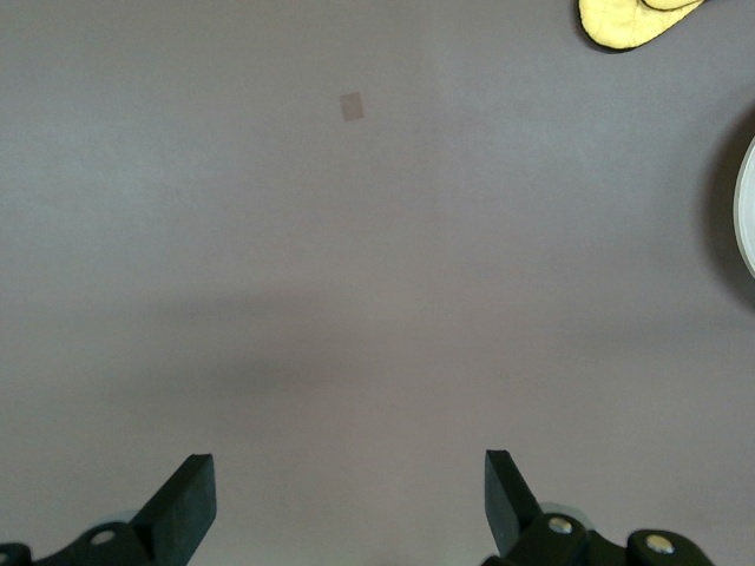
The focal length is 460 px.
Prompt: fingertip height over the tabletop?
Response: 40 centimetres

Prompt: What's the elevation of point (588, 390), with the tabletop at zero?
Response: 0 centimetres

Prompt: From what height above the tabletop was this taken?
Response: 55 centimetres

